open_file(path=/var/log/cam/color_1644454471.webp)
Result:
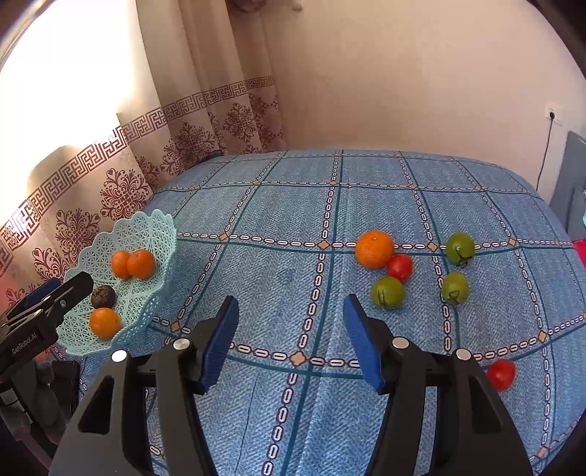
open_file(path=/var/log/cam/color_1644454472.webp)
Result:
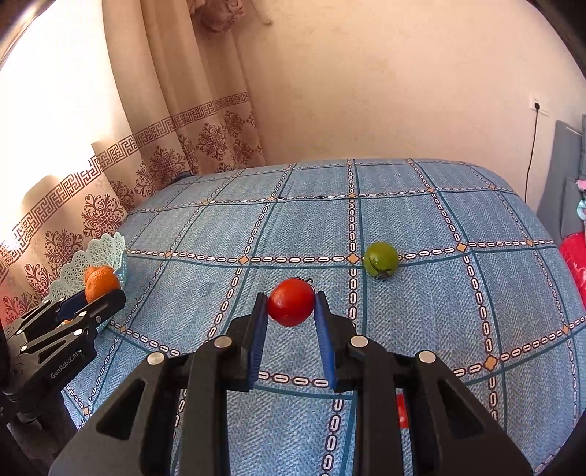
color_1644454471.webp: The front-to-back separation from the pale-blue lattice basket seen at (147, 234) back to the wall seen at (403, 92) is 45.5cm.
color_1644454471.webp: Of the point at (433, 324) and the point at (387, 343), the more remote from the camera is the point at (433, 324).
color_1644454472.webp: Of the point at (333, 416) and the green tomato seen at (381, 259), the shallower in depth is the point at (333, 416).
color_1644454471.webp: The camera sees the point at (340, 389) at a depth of 13.8cm.
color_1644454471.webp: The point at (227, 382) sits 15.3cm from the camera.
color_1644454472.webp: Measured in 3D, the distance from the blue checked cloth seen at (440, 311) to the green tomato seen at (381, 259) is 7.3cm.
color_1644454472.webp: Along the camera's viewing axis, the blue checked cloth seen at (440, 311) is 15.7cm out.
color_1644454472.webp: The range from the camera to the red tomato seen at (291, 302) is 10.9cm.
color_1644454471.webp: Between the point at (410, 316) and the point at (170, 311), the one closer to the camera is the point at (410, 316).
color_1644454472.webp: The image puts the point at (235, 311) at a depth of 21.1cm.
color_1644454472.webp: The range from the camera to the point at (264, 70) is 80.7cm.
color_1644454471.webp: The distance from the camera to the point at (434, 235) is 22.5cm.
